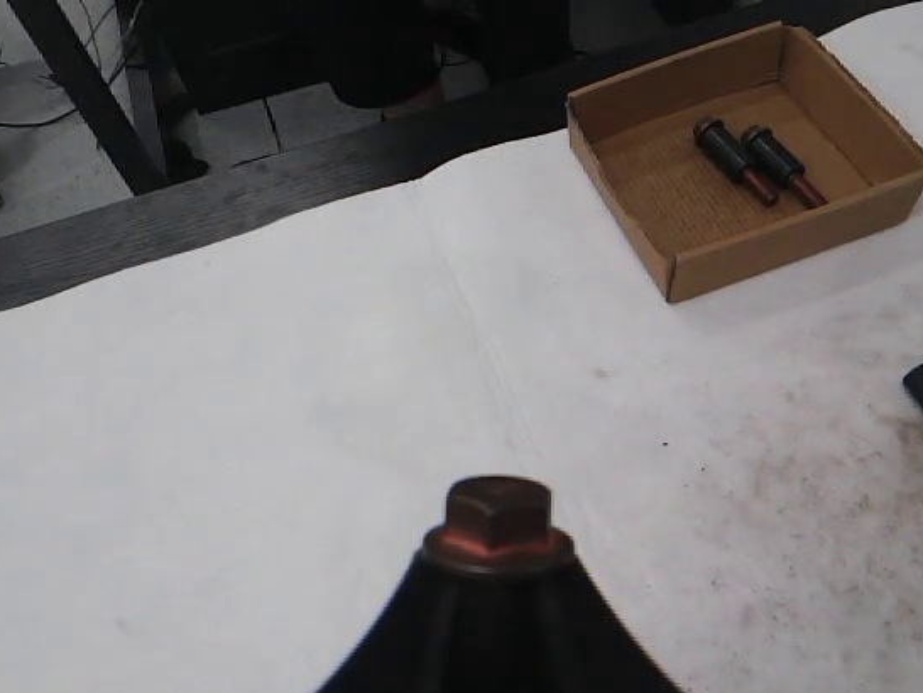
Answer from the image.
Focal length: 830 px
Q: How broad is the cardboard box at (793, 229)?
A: around 6.6 inches
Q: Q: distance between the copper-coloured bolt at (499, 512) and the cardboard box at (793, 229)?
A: around 15.6 inches
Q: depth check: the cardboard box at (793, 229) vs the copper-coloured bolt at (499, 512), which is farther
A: the cardboard box
